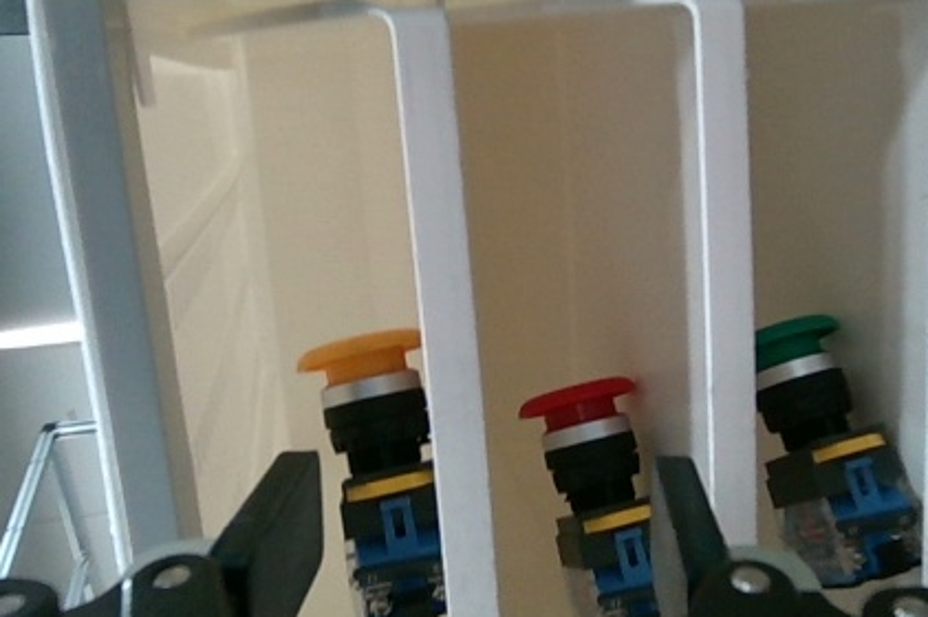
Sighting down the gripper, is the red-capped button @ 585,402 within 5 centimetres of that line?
Yes
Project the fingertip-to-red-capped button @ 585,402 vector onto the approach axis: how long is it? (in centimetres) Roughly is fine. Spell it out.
Ten centimetres
